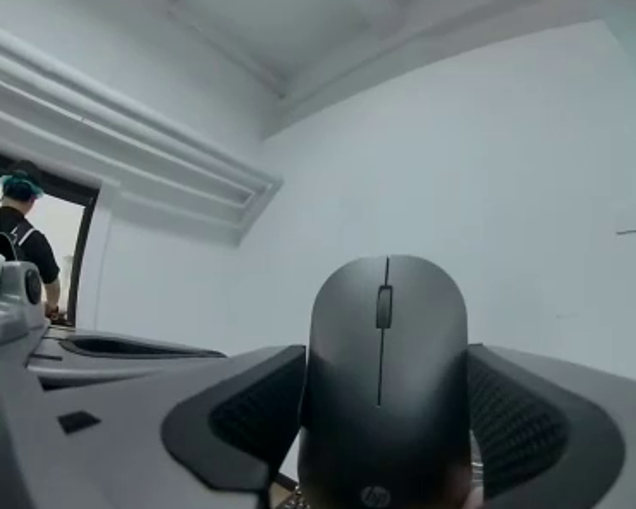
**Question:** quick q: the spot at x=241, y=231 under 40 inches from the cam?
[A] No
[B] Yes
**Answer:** [A]

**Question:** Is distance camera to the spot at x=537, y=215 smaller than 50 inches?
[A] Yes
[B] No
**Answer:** [A]

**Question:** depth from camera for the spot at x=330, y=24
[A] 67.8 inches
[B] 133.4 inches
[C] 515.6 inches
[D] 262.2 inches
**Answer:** [A]

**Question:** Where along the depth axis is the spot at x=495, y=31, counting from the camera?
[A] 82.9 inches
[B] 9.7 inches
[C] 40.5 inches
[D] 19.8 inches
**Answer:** [C]

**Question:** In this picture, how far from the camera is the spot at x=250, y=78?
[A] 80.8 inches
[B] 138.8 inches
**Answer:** [A]

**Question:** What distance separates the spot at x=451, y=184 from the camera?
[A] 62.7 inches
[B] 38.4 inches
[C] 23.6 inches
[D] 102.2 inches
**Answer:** [B]

